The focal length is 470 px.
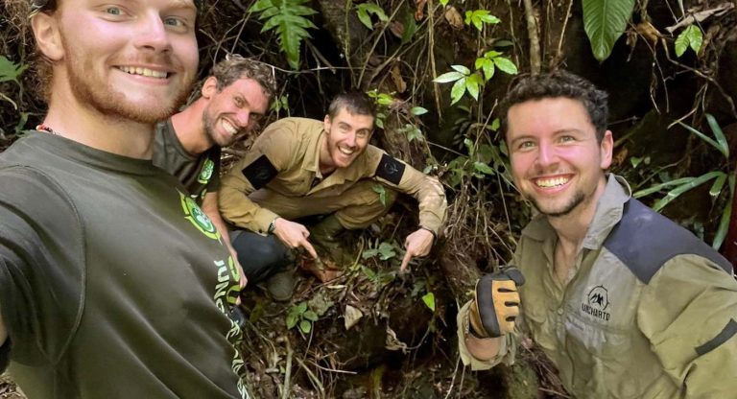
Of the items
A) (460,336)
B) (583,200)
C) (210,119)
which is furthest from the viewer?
(210,119)

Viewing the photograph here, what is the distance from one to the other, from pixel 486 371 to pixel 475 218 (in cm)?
106

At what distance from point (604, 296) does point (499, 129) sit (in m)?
1.87

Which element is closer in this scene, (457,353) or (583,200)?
(583,200)

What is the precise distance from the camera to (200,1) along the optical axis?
140cm

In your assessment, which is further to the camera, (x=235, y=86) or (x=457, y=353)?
(x=457, y=353)

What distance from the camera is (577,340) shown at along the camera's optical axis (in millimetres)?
1872

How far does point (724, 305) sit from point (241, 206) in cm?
253

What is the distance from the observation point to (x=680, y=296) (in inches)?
58.5

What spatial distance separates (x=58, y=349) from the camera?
91 centimetres

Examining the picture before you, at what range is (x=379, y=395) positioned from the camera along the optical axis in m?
3.45

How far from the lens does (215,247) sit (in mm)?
1293

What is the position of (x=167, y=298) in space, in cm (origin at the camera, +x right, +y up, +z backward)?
(-46, -23, -107)

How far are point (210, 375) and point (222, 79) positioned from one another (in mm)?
2025

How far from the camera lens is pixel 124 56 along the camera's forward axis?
112cm

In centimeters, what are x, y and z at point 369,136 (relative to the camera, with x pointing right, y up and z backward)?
(1, 43, -320)

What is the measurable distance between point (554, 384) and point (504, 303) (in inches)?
58.5

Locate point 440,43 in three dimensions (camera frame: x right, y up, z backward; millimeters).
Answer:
(522, 1124, -3393)

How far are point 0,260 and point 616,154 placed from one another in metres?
3.51

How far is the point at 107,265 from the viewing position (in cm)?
97

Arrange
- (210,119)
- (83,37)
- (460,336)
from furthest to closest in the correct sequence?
1. (210,119)
2. (460,336)
3. (83,37)

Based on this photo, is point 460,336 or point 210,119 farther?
point 210,119

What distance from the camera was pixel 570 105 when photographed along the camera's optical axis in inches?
73.6
